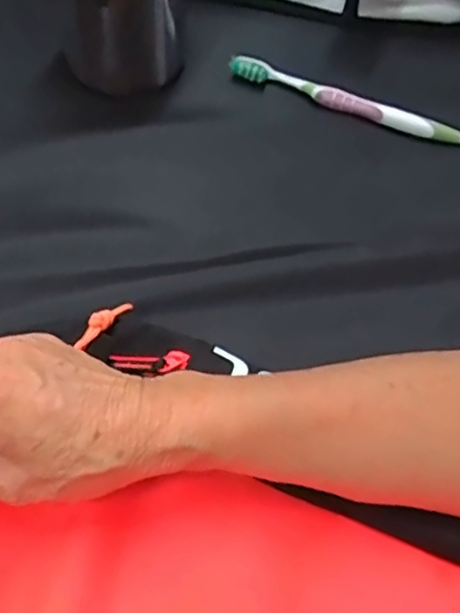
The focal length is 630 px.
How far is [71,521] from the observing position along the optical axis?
0.998ft

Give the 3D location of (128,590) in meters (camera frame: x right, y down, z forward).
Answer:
(-0.049, 0.138, 0.299)

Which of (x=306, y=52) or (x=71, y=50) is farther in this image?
(x=306, y=52)

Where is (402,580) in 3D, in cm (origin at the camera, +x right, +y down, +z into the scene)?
(8.5, 13.5, 31.0)

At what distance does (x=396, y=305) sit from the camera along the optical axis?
418 mm

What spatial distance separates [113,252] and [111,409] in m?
0.170

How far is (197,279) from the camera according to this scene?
1.326 ft

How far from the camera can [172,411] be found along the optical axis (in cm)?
27.8

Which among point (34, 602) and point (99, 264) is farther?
point (99, 264)

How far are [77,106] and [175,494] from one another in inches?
12.62

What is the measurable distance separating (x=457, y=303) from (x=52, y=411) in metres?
0.281

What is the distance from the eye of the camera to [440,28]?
58.5cm

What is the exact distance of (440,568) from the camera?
1.033ft

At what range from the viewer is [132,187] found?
0.452 metres

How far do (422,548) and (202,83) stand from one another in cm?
38.9

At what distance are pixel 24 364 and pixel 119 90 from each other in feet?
1.044

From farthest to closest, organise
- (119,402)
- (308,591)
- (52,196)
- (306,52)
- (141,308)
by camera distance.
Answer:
(306,52) > (52,196) > (141,308) > (308,591) > (119,402)

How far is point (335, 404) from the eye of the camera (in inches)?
11.46

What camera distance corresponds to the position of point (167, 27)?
1.617 feet

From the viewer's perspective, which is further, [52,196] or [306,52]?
[306,52]

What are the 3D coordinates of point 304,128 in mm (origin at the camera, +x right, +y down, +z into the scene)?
(56, -134, 491)

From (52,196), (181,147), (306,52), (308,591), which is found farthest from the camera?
(306,52)

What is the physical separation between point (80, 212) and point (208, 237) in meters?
0.091
